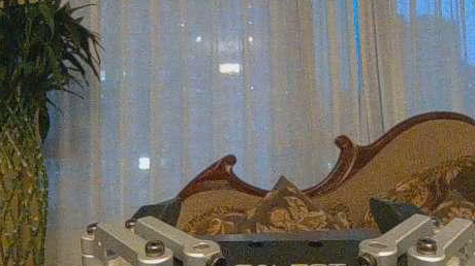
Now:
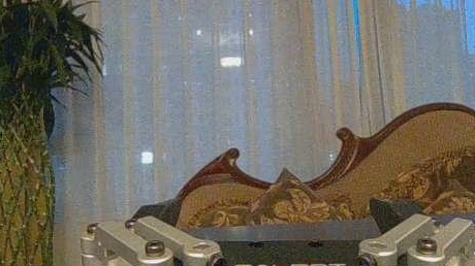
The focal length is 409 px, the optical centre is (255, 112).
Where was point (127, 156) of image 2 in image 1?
[123, 161]
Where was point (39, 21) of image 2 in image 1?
[36, 23]
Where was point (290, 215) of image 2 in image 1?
[287, 224]
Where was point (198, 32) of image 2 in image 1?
[198, 38]
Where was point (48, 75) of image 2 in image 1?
[43, 78]
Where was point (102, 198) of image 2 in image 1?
[97, 203]
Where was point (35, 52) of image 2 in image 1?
[31, 54]
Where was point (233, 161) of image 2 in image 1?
[230, 167]
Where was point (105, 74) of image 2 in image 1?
[103, 78]
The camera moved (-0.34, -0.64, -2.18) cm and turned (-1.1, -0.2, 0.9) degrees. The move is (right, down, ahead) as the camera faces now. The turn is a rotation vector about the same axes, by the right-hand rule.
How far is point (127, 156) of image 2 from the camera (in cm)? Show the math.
Same point in image 1: (123, 161)
Lens distortion: small
Corrected for the turn = (123, 161) rotated by (1.1, 0.2, -0.9) degrees = (126, 155)
Parallax in x = 126 − 127 = -1 px, too small to triangulate
Estimated depth ≈ 256.7 cm
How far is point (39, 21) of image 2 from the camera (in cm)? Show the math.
Same point in image 1: (36, 23)
Lens distortion: small
Corrected for the turn = (36, 23) rotated by (1.1, 0.2, -0.9) degrees = (35, 18)
Parallax in x = 35 − 39 = -4 px, too small to triangulate
Estimated depth ≈ 177.8 cm
